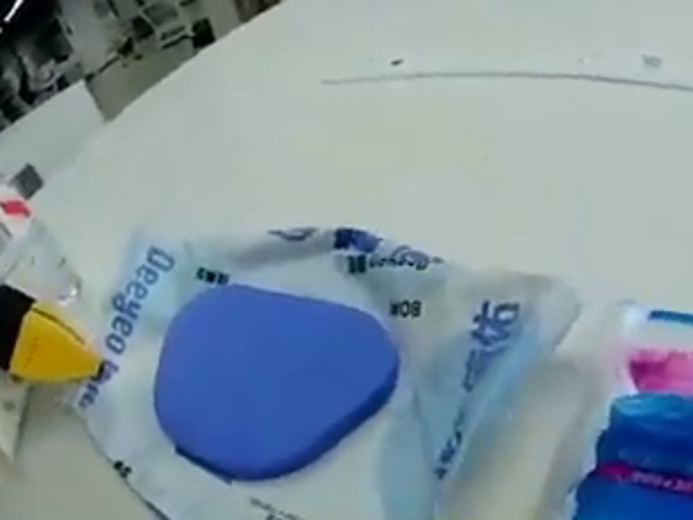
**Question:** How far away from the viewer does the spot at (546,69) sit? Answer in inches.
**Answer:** approx. 11.2 inches

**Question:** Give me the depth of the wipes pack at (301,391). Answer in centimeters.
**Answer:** approx. 15.0 centimeters

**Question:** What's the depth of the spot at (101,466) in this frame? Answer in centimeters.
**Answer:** approx. 17.5 centimeters

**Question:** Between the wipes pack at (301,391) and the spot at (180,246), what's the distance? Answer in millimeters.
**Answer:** approx. 113 millimeters

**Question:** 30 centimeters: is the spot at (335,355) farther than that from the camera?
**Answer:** no

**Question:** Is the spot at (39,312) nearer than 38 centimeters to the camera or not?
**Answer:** yes

